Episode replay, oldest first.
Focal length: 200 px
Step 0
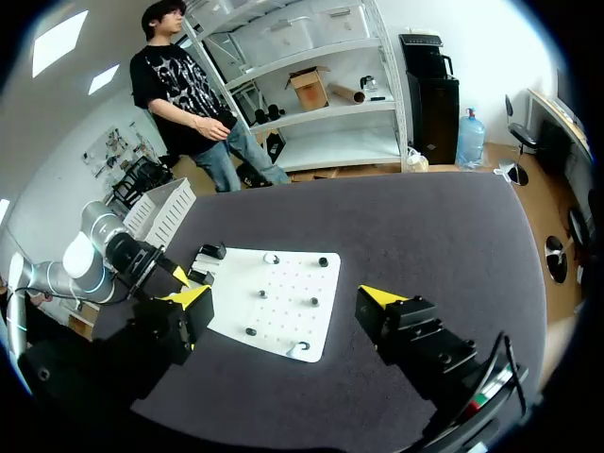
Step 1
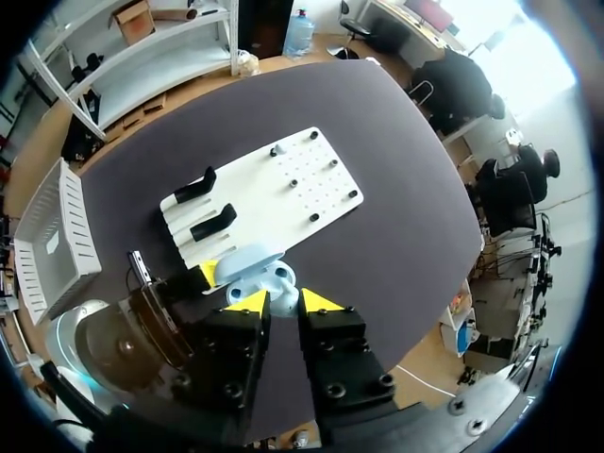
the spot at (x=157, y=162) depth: 11.0 in
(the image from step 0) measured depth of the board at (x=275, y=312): 10.3 in
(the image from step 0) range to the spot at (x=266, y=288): 11.5 in
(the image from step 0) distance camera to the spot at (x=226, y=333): 10.3 in
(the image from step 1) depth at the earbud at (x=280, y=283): 5.1 in
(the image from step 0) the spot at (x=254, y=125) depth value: 56.9 in
